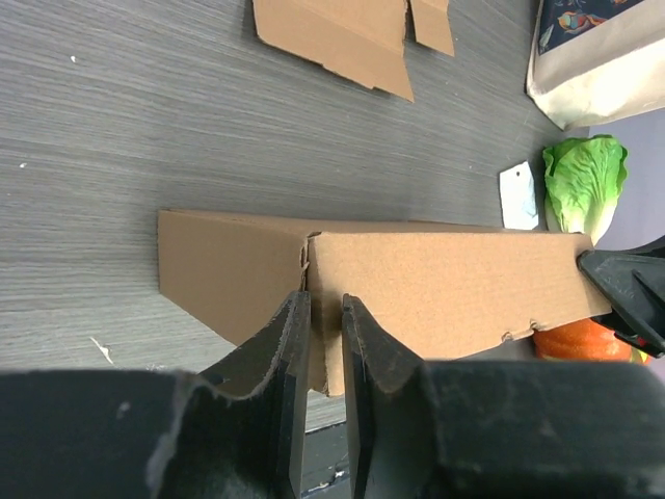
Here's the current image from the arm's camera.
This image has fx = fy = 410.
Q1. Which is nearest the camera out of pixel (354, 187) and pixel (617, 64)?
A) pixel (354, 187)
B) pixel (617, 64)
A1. A

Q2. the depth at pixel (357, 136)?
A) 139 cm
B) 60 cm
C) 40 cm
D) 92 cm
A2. C

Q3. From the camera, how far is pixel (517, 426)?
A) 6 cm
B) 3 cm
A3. B

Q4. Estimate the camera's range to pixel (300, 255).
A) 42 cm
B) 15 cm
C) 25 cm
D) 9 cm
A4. B

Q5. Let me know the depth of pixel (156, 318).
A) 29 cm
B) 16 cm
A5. A

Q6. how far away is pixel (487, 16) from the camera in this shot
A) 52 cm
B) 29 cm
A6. A

